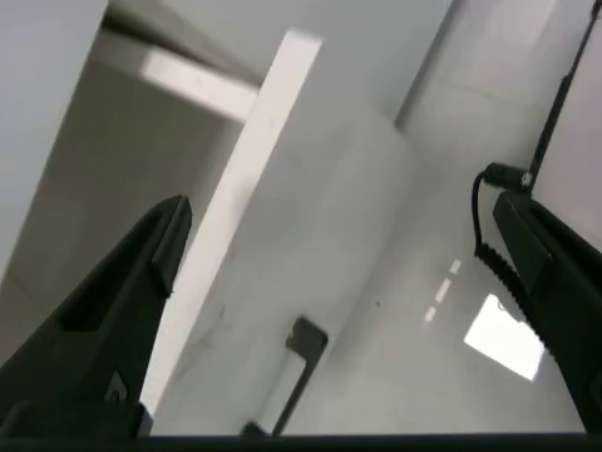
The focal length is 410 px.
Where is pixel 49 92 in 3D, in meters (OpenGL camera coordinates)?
(-0.123, 0.065, -0.207)

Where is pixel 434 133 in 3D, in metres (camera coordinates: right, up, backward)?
(0.205, 0.141, -0.631)

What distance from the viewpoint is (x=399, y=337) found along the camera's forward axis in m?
0.64

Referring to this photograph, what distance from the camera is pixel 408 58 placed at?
511 millimetres

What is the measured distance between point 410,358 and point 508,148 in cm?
34.9

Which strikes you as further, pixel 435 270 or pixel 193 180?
pixel 435 270

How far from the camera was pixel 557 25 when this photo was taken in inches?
23.48

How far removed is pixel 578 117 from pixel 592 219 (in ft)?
0.32

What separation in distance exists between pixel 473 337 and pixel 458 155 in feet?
0.90

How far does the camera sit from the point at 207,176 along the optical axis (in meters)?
0.45

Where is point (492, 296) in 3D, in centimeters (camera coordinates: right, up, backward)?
(28.8, -10.7, -61.1)

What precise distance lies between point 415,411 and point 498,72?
1.735 ft

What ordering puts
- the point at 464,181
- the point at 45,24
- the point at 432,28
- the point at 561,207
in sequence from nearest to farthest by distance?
the point at 45,24, the point at 561,207, the point at 432,28, the point at 464,181

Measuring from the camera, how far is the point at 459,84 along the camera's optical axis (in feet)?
2.07

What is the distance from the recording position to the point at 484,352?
60.8 centimetres

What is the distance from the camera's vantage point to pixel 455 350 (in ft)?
2.02

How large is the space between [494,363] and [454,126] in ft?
1.19

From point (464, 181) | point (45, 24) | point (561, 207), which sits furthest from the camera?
point (464, 181)

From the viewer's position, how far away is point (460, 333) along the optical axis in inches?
24.24

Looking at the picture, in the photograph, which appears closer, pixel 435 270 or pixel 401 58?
pixel 401 58

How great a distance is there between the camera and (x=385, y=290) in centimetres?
64.4

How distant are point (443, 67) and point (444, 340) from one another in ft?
1.38

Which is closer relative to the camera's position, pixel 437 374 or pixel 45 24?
pixel 45 24
